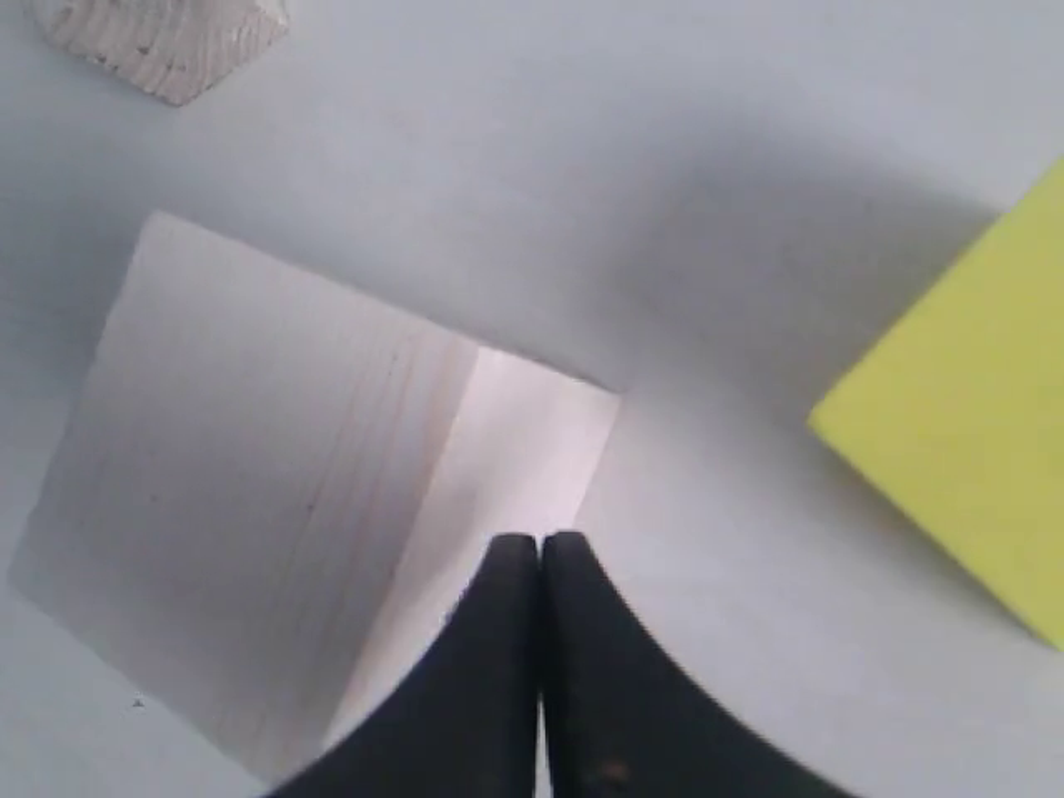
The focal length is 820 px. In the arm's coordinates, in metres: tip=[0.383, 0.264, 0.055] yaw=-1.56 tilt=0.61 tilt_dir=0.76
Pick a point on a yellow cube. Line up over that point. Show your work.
Yellow cube: at (973, 451)
Where the gripper would land: (672, 535)
Error right in the image ~ 0.057 m
Error up in the image ~ 0.022 m
Image right, in the arm's axes = (cos(yaw), sin(yaw)) = (cos(-1.56), sin(-1.56)) = (0.011, -1.000)
Image up, in the arm's axes = (-sin(yaw), cos(yaw)) = (1.000, 0.011)
Move = error right * image right + error up * image up = 0.057 * (0.011, -1.000) + 0.022 * (1.000, 0.011) = (0.023, -0.057) m
New position = tip + move = (0.383, 0.264) + (0.023, -0.057) = (0.406, 0.207) m
Distance to move = sqrt(0.023**2 + (-0.057)**2) = 0.061 m
Lined up before moving (within 0.02 m)? 0.061 >= 0.02, so no
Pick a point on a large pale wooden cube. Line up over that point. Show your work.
Large pale wooden cube: at (285, 482)
Where the gripper would land: (672, 535)
Error right in the image ~ -0.046 m
Error up in the image ~ 0.014 m
Image right, in the arm's axes = (cos(yaw), sin(yaw)) = (cos(-1.56), sin(-1.56)) = (0.011, -1.000)
Image up, in the arm's axes = (-sin(yaw), cos(yaw)) = (1.000, 0.011)
Move = error right * image right + error up * image up = -0.046 * (0.011, -1.000) + 0.014 * (1.000, 0.011) = (0.013, 0.046) m
New position = tip + move = (0.383, 0.264) + (0.013, 0.046) = (0.396, 0.310) m
Distance to move = sqrt(0.013**2 + 0.046**2) = 0.048 m
Lined up before moving (within 0.02 m)? 0.048 >= 0.02, so no
